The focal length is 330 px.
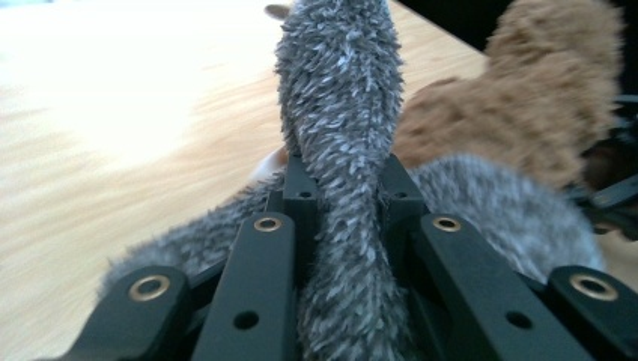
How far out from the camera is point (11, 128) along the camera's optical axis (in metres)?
0.240

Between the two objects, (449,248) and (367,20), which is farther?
(367,20)

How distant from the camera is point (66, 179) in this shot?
22.3 cm

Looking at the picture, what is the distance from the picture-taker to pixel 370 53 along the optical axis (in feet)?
0.328

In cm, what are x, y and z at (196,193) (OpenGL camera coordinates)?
(-9.0, -0.9, -24.0)

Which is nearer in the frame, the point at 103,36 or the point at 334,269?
the point at 334,269

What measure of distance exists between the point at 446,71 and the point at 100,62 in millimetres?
418

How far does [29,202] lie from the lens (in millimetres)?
208

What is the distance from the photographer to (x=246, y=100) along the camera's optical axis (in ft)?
1.051

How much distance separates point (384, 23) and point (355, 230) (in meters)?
0.066

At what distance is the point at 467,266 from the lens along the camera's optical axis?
0.063m

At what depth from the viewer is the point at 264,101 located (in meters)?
0.325

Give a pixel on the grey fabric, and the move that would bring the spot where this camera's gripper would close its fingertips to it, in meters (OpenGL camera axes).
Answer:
(339, 151), offset (-0.004, 0.016, 0.020)

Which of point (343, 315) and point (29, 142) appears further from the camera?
point (29, 142)

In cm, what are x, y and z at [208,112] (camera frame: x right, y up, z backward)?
(-10.1, 6.3, -29.8)

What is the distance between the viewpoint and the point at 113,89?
290 mm

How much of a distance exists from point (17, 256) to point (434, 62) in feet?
1.601

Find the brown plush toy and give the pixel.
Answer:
[519, 113]

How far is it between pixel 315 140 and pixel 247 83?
0.877ft
